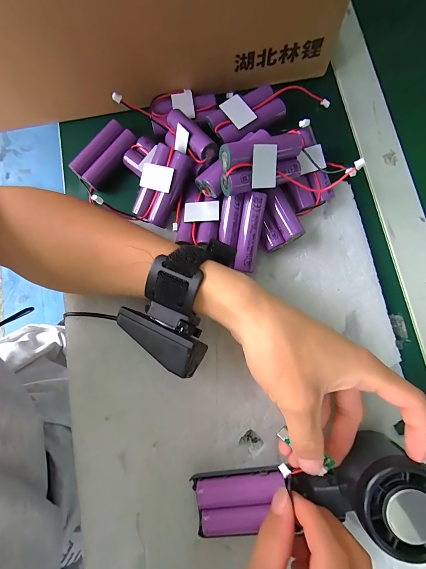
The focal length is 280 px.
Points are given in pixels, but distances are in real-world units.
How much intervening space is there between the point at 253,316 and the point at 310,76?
26.4cm

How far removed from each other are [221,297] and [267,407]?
11.7 cm

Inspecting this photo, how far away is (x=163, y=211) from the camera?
250 millimetres

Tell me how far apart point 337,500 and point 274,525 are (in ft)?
0.168

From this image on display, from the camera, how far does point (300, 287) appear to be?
0.803ft

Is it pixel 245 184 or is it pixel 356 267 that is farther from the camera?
pixel 356 267

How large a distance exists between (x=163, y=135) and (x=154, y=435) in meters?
0.277

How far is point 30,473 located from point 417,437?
308 millimetres

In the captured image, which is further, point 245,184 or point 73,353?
point 73,353

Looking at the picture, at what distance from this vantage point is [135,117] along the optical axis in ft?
0.981

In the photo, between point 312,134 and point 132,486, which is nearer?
point 132,486

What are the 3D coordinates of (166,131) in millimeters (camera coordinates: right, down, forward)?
(-46, -151, 273)

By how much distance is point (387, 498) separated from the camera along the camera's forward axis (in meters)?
0.167

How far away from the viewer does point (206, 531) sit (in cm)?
20.1

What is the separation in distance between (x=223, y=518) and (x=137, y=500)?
70 mm

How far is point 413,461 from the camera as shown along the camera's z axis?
0.172m

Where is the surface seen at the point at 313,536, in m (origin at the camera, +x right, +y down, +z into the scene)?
(0.057, 0.143, 0.157)

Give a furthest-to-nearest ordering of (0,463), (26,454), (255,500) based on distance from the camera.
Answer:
(26,454) > (0,463) > (255,500)

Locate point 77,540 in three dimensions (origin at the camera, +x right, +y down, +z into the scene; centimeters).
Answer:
(-15.7, 29.6, 32.1)

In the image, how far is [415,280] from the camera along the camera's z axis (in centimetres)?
25.2

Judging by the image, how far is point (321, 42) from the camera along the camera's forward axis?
250 mm

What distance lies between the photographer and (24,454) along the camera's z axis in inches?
9.47

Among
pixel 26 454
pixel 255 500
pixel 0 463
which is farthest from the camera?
pixel 26 454
